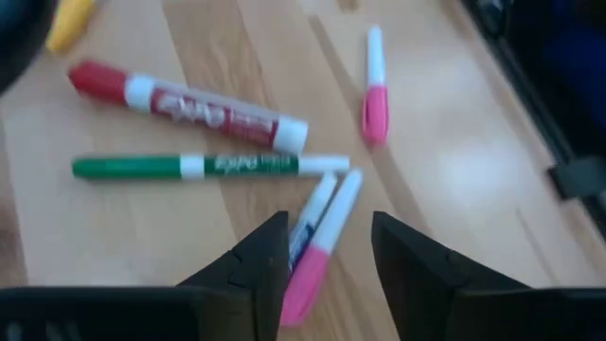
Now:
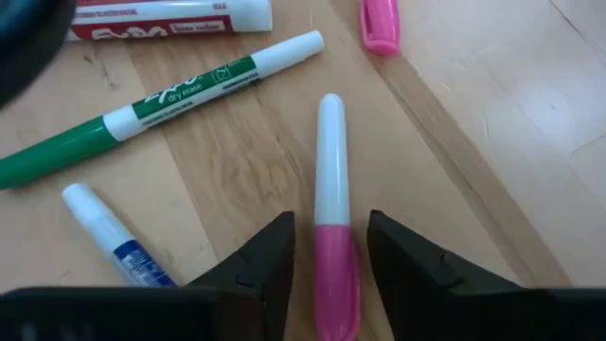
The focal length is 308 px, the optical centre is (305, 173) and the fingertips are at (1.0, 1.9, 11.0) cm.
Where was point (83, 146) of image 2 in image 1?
[160, 175]
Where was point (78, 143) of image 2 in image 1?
[155, 169]
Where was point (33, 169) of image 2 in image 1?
[113, 173]
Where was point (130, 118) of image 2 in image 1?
[199, 166]
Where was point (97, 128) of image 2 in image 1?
[173, 164]
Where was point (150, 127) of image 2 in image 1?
[210, 174]
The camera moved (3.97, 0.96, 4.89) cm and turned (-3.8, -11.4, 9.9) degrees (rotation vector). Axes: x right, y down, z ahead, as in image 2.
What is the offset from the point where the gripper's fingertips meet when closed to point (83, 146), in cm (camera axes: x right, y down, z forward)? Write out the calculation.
Same point in image 1: (160, 175)
Lens distortion: small
Without the rotation = (160, 175) rotated by (3.8, 11.4, -9.9) degrees = (230, 173)
Shift in x = 230 - 83 = 147 px
Pixels from centre = 230 - 305 = -75 px
Depth = (focal length × move right - pixels from centre × move ahead) / shift = (308 × 3.97 - (-75) × 4.89) / 147 = (1222.76 - (-366.75)) / 147 = 1589.51 / 147 = 10.8 cm
Right of the camera = (x - centre x) × depth / focal length = (83 - 305) × 10.8 / 308 = -7.8 cm
Down from the camera = (y - centre y) × depth / focal length = (146 - 173) × 10.8 / 308 = -0.9 cm
From the fingertips = (right, down, depth) - fingertips = (-7.8, -0.9, 10.8) - (1.0, 1.9, 11.0) = (-8.8, -2.8, -0.2) cm
Between the fingers? no
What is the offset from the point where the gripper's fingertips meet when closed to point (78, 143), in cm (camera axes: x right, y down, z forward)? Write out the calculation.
Same point in image 1: (155, 169)
Lens distortion: small
Without the rotation = (155, 169) rotated by (3.8, 11.4, -9.9) degrees = (224, 169)
Shift in x = 224 - 78 = 146 px
Pixels from centre = 224 - 305 = -81 px
Depth = (focal length × move right - pixels from centre × move ahead) / shift = (308 × 3.97 - (-81) × 4.89) / 146 = (1222.76 - (-396.09)) / 146 = 1618.85 / 146 = 11.1 cm
Right of the camera = (x - centre x) × depth / focal length = (78 - 305) × 11.1 / 308 = -8.2 cm
Down from the camera = (y - centre y) × depth / focal length = (143 - 173) × 11.1 / 308 = -1.1 cm
From the fingertips = (right, down, depth) - fingertips = (-8.2, -1.1, 11.1) - (1.0, 1.9, 11.0) = (-9.2, -3.0, 0.1) cm
Between the fingers? no
